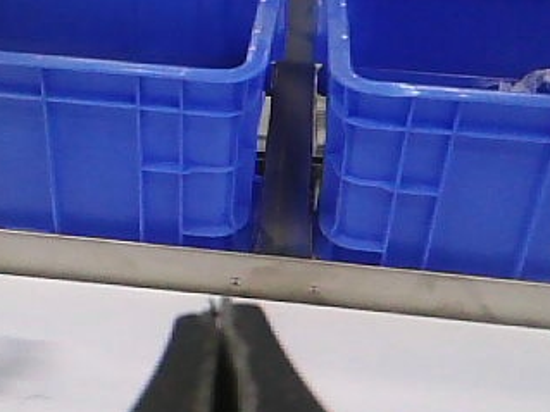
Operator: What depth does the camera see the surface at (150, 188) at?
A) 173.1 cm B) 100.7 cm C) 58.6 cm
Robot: C
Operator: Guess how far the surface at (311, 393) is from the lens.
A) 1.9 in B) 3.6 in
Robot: B
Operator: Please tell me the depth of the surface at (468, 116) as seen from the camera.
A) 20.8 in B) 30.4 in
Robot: A
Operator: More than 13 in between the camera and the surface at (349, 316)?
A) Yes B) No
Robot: A
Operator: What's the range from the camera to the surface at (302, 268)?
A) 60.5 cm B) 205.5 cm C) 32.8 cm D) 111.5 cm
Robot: A
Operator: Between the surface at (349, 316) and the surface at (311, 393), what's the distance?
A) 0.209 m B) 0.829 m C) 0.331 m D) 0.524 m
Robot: D
